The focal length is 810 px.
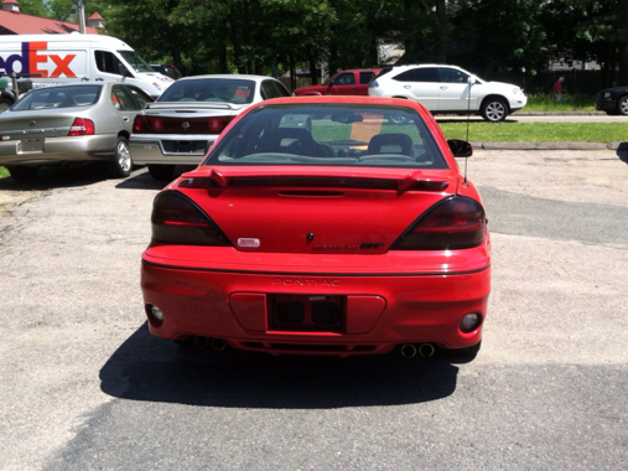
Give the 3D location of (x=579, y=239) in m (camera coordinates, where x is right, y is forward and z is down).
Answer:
(2.58, 7.78, 0.04)

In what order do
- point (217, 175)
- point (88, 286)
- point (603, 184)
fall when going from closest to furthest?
point (217, 175)
point (88, 286)
point (603, 184)

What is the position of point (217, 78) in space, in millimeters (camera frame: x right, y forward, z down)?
(-1413, 11946, -2297)

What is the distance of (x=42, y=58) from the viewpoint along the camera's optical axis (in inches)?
1007

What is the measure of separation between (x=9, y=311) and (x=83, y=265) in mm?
1336

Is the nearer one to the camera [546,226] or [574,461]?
[574,461]

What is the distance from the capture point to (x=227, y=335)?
12.9ft

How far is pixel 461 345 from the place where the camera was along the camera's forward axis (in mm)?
3913

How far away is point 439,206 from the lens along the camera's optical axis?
387cm

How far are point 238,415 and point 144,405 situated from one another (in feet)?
1.61

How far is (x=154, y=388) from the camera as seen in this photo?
166 inches

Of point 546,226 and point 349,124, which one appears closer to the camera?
point 349,124

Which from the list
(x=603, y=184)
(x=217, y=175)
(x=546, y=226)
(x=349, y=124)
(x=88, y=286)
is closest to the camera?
(x=217, y=175)

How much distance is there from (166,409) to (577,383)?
212cm

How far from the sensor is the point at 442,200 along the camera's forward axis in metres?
3.89

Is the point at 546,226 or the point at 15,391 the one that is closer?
the point at 15,391

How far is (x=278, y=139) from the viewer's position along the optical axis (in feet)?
15.4

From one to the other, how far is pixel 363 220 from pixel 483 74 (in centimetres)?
3860

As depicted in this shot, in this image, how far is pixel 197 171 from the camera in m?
4.26

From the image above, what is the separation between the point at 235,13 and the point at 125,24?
722 cm

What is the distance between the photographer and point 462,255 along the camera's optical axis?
387 centimetres

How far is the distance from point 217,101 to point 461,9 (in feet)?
105

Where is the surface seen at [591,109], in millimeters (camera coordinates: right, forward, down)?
(10045, 28970, -4554)
